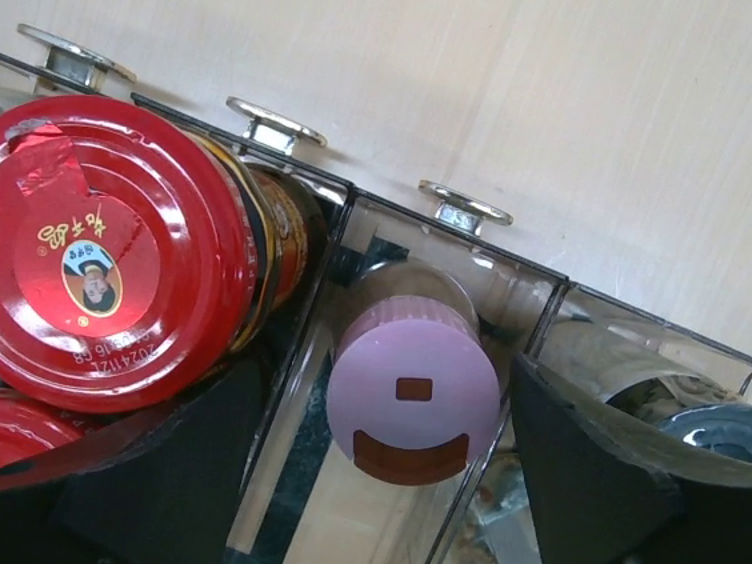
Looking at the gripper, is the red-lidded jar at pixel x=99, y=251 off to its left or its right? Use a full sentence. To grasp the red-lidded jar at pixel x=99, y=251, the jaws have to slide left.
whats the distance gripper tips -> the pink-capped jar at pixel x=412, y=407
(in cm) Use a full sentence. The Euclidean distance from the gripper fingertips to the pink-capped jar at pixel x=412, y=407 is 1.7 cm.
